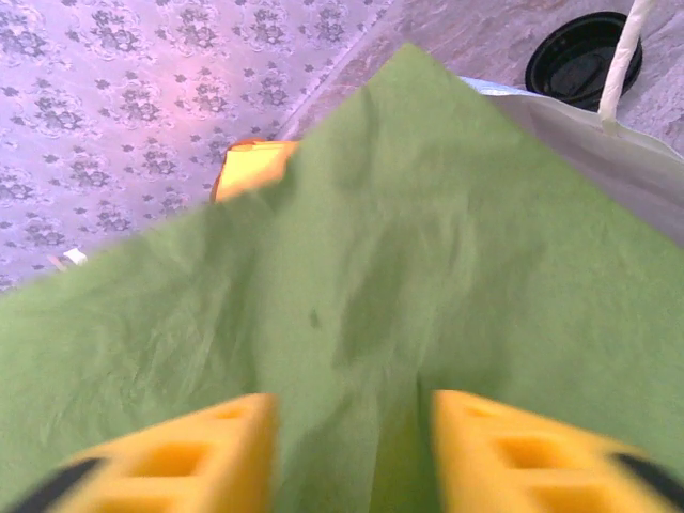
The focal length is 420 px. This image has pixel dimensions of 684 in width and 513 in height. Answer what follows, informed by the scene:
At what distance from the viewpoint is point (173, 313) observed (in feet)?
0.468

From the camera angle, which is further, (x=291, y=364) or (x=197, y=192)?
(x=197, y=192)

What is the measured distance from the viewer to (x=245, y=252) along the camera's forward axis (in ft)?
0.505

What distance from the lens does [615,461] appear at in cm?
6.2

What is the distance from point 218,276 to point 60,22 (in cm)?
44.0

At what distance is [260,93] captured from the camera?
0.577m

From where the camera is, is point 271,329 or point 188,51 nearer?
point 271,329

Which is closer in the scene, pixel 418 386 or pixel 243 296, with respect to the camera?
pixel 418 386

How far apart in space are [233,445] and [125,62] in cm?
53.0

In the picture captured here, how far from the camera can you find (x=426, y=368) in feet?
0.392

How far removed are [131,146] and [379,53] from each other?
34.5 cm

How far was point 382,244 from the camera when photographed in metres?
0.141

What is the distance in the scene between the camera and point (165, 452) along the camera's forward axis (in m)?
0.071

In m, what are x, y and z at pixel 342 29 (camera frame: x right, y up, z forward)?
(-0.006, 0.310, 0.568)

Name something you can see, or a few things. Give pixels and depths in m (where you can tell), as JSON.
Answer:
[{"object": "marble table", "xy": [470, 31], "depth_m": 0.472}, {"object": "takeout coffee", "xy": [583, 59], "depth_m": 0.377}, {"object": "paper bag", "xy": [600, 149]}]

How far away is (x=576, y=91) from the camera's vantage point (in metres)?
0.368

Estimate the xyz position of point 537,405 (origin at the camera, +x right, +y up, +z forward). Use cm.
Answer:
(4.9, -3.9, 10.8)

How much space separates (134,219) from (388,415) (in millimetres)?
613
